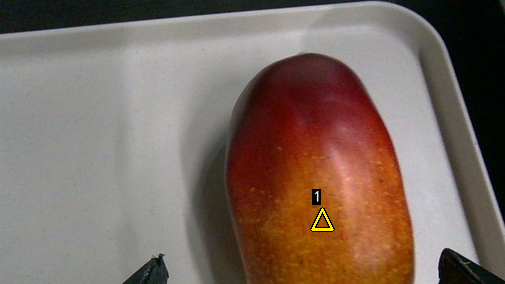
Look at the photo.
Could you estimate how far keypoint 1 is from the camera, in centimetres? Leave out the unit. 9
